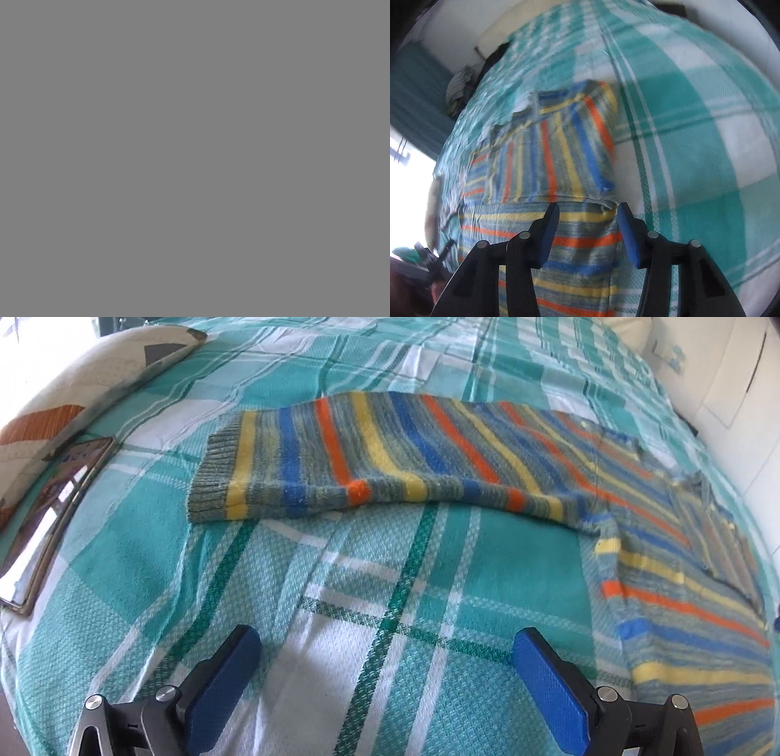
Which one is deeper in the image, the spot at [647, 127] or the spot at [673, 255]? The spot at [647, 127]
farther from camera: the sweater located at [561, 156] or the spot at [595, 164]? The sweater located at [561, 156]
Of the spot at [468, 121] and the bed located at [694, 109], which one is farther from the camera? The spot at [468, 121]
